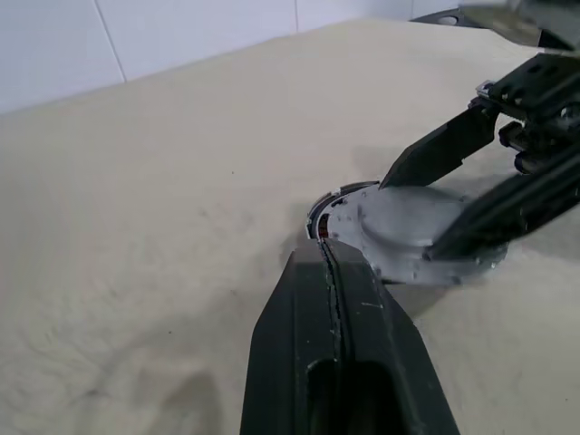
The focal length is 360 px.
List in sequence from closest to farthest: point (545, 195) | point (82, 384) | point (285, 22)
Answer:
point (545, 195), point (82, 384), point (285, 22)

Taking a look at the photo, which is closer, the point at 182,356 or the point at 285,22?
the point at 182,356

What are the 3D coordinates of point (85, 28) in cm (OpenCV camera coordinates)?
(-30.6, -28.7, 52.8)

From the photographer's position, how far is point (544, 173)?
5.49 inches

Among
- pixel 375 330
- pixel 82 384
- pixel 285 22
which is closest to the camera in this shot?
pixel 375 330

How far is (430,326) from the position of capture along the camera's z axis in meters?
0.163

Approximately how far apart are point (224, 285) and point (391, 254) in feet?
0.311

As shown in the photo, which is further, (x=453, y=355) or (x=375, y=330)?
(x=453, y=355)

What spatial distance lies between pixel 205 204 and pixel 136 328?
0.106 m

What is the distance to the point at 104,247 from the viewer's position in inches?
9.40

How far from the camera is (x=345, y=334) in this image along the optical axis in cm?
6.1

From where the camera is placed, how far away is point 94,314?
0.196 m

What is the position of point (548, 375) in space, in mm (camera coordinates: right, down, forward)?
(107, 65, 143)

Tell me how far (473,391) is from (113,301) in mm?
186

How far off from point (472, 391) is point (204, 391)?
11.3cm

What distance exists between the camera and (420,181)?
20.6 cm

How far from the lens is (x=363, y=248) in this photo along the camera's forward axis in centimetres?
17.6

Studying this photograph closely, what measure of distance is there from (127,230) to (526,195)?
23.8cm

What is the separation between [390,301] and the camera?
0.227 ft

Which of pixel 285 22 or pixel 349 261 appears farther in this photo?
pixel 285 22

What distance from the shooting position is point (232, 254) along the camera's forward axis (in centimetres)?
22.2

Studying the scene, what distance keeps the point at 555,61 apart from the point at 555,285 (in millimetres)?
107

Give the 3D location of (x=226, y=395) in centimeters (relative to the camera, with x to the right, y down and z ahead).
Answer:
(-2.7, 7.7, 15.3)
